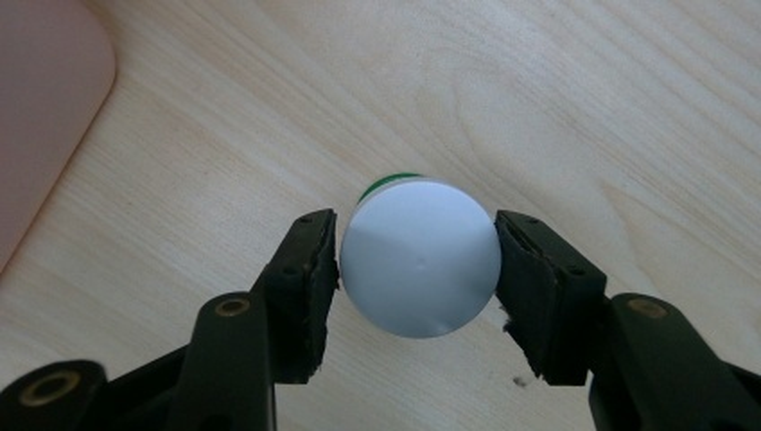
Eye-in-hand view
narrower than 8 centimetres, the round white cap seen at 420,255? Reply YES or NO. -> YES.
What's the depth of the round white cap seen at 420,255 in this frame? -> 8.8 centimetres.
